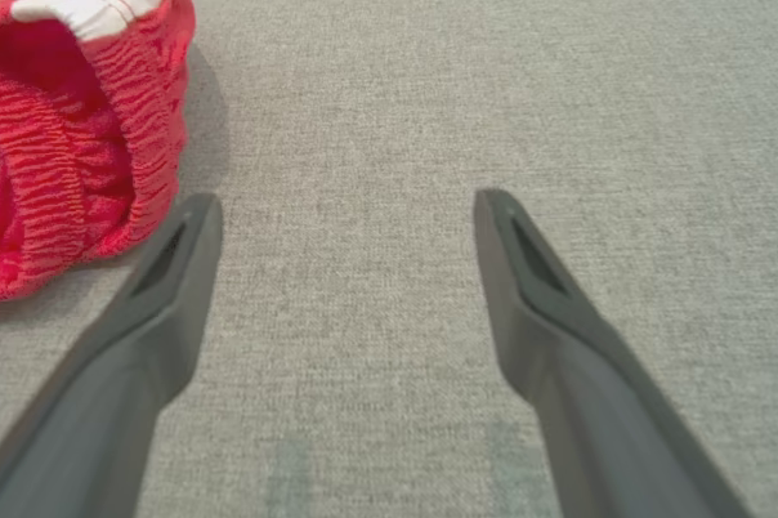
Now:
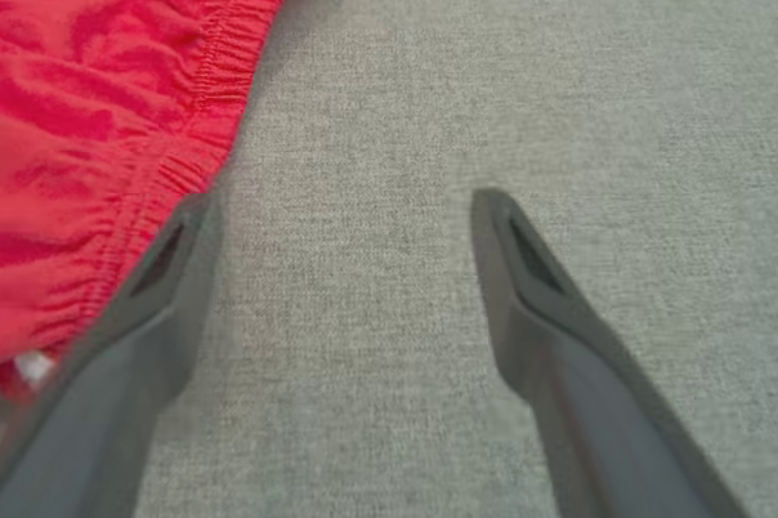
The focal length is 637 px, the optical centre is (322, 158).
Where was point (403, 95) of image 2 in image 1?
out of view
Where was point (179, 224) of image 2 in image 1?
on the gripper
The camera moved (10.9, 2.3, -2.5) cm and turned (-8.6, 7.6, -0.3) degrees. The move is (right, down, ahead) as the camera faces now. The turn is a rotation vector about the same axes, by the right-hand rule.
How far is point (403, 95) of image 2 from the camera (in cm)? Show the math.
Same point in image 1: out of view, so can't triangulate
Depth ≈ 21.0 cm
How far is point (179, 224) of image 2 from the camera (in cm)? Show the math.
Same point in image 1: it moves with the camera, so can't triangulate
Depth ≈ 9.6 cm
